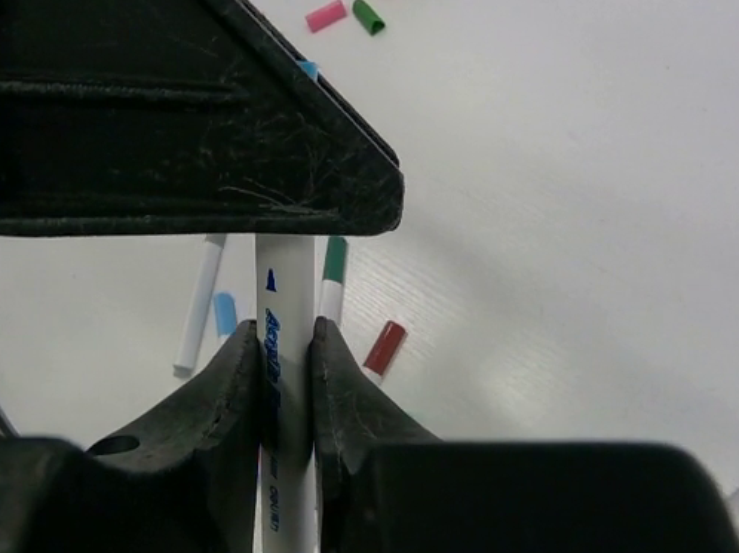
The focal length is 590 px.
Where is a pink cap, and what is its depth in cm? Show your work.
Location: (325, 15)
Edges: (308, 24), (345, 6)
Span in pixels = sqrt((345 - 308)**2 + (24 - 6)**2) = 41 px
Physical span ~ 3.1 cm
Distance = focal length * physical span / span in pixels = 590 * 3.1 / 41 = 44.6 cm
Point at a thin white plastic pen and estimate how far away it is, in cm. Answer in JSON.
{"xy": [285, 418], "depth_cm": 12.4}
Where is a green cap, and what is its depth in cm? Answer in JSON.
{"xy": [368, 17], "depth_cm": 42.1}
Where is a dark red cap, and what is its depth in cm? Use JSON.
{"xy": [385, 347], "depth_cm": 32.6}
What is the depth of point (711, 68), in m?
0.317
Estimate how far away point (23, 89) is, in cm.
9.4
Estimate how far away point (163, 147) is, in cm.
10.0
